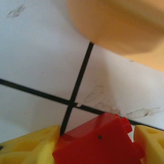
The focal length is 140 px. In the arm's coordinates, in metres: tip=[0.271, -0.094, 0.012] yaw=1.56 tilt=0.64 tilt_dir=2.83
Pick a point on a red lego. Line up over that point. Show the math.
Red lego: at (99, 144)
Going straight down, the gripper lands at: (97, 131)
Offset right in the picture ≈ -0.005 m
Offset up in the picture ≈ -0.001 m
Picture right, in the arm's axes = (cos(yaw), sin(yaw)) = (cos(1.56), sin(1.56)) = (0.011, 1.000)
Picture up, in the arm's axes = (-sin(yaw), cos(yaw)) = (-1.000, 0.011)
Move = offset right × picture right + offset up × picture up = -0.005 × (0.011, 1.000) + (-0.001) × (-1.000, 0.011) = (0.001, -0.005) m
Target = tip + move = (0.271, -0.094) + (0.001, -0.005) = (0.272, -0.099) m
Distance to move = √(0.001² + (-0.005)²) = 0.005 m
Lined up before moving (within 0.02 m)? 0.005 < 0.02, so yes
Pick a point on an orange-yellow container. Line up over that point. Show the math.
Orange-yellow container: at (140, 31)
Going straight down, the gripper lands at: (97, 131)
Offset right in the picture ≈ 0.006 m
Offset up in the picture ≈ 0.049 m
Picture right, in the arm's axes = (cos(yaw), sin(yaw)) = (cos(1.56), sin(1.56)) = (0.011, 1.000)
Picture up, in the arm's axes = (-sin(yaw), cos(yaw)) = (-1.000, 0.011)
Move = offset right × picture right + offset up × picture up = 0.006 × (0.011, 1.000) + 0.049 × (-1.000, 0.011) = (-0.049, 0.007) m
Target = tip + move = (0.271, -0.094) + (-0.049, 0.007) = (0.222, -0.087) m
Distance to move = √((-0.049)² + 0.007²) = 0.049 m
Lined up before moving (within 0.02 m)? 0.049 ≥ 0.02, so no
